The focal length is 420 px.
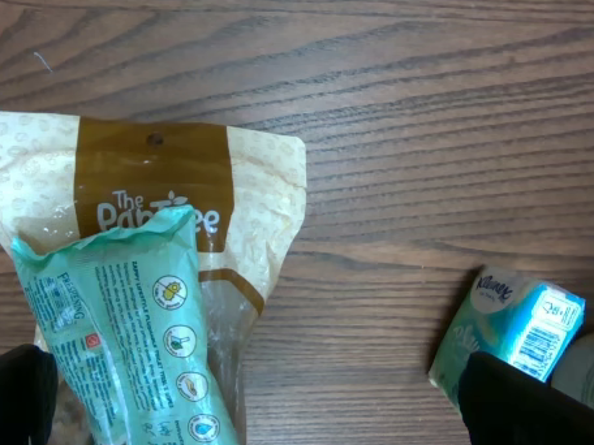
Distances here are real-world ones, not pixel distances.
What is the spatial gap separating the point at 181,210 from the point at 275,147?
0.08 m

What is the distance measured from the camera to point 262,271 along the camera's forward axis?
0.689ft

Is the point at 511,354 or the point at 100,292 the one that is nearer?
the point at 100,292

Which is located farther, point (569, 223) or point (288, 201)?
point (569, 223)

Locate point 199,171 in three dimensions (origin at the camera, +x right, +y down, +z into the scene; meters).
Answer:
(-0.044, -0.023, 0.188)

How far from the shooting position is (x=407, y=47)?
23.4 cm

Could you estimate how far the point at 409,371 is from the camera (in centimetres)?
25.2

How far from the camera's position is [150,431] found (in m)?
0.16

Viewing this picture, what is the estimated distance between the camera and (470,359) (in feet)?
0.32

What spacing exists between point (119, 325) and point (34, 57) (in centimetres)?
14.5

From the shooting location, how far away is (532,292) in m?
0.20

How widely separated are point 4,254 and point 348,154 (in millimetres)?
189

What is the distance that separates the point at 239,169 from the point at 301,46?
0.08 m

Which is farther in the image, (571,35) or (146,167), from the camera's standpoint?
(571,35)

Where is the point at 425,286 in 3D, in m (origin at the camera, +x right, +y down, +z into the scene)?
(0.072, 0.037, 0.249)

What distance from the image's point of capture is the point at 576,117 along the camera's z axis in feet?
0.84

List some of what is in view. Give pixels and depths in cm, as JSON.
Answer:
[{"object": "green packet", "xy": [142, 337], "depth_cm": 15.4}]

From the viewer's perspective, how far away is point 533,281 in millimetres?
208
